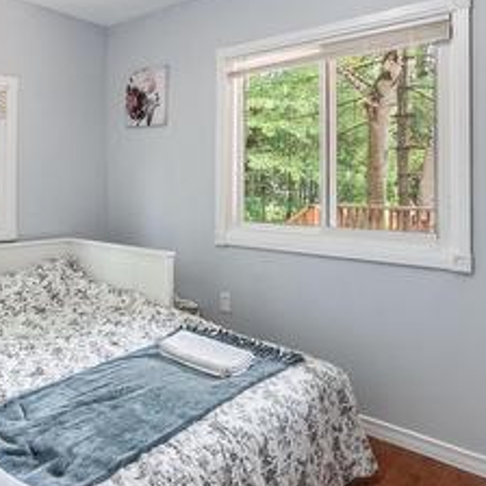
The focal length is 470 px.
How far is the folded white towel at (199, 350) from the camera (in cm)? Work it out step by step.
Opposite edges: (162, 339), (247, 369)
Real size ≈ 36.8 cm
Size in pixels = sqrt((247 - 162)^2 + (369 - 339)^2) = 90 px
Distance = focal length * real size / size in pixels = 470 * 36.8 / 90 = 192.2 cm
